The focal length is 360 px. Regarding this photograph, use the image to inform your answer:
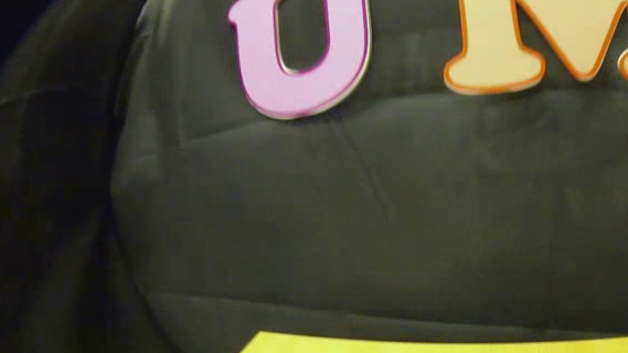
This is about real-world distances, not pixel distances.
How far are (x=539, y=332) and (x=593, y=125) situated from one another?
1.035ft

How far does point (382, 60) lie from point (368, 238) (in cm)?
27.3

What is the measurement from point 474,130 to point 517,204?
11.3cm

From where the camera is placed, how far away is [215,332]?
68.7cm

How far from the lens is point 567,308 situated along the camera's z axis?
1.040 ft

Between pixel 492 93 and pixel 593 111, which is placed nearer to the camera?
pixel 593 111

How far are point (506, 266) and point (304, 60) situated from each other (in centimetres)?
43.9

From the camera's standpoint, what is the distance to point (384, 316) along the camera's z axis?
1.539ft

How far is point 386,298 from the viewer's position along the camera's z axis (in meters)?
0.46

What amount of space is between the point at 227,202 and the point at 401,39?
1.328 feet

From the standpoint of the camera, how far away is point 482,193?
0.38 m

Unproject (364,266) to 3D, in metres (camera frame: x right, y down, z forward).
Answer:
(0.069, 0.144, 0.478)

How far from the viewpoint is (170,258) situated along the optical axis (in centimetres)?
73.8

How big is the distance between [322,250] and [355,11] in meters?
0.39

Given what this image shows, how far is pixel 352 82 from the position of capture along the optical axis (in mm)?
462

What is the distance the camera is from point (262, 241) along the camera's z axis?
1.906 ft

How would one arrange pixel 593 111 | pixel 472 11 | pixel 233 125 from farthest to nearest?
pixel 233 125 → pixel 472 11 → pixel 593 111

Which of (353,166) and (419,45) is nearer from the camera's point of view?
(419,45)

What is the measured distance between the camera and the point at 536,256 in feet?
1.11

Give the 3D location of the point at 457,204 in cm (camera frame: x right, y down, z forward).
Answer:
(17.2, 3.7, 39.4)

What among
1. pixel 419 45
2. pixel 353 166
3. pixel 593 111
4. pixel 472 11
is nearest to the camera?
pixel 593 111

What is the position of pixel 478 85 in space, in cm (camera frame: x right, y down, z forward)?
(17.4, -12.6, 36.0)

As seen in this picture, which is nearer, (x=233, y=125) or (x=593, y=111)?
(x=593, y=111)
